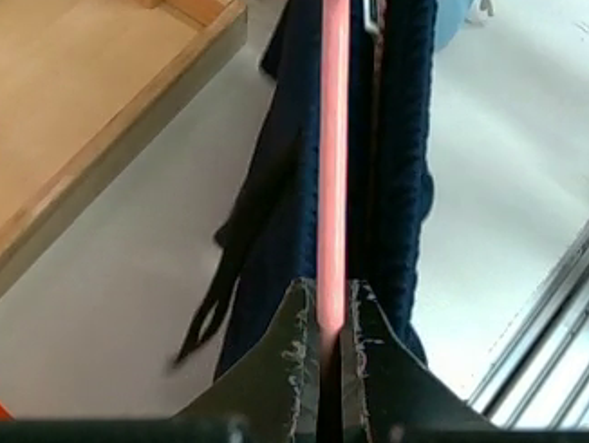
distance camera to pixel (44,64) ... 675 mm
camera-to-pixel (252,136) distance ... 652 mm
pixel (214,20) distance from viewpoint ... 660 mm
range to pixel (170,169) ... 626 mm
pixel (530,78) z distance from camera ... 743 mm
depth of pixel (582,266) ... 645 mm
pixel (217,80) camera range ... 675 mm
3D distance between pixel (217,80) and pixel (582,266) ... 387 mm
